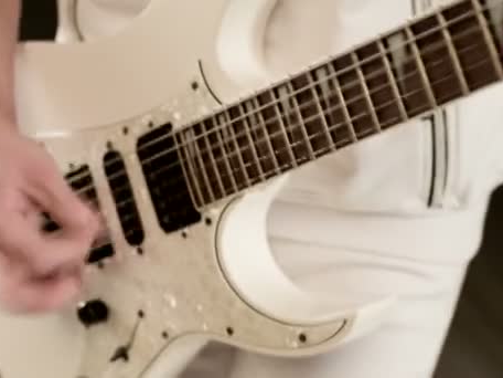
Q: How distant is the black pickup cover near column 166, row 179 from pixel column 200, row 241 in inches?
A: Close to 2.0 in.
Q: How distant is pixel column 436, row 233 from pixel column 91, row 151 in inches?
A: Close to 9.8 in.
Q: How far away from the viewer does the black pickup cover near column 166, row 179 sit in inches?
A: 42.1 in from the camera.
Q: Tell me if pixel column 436, row 233 is beyond 67 in from the camera.
A: no
Q: Along the viewing direction, how far away is pixel column 200, row 241 in inches?
A: I'd estimate 41.5 in.
Q: Need depth of pixel column 280, row 107 from the camera. Measure in inches.
A: Estimated at 39.0 in.
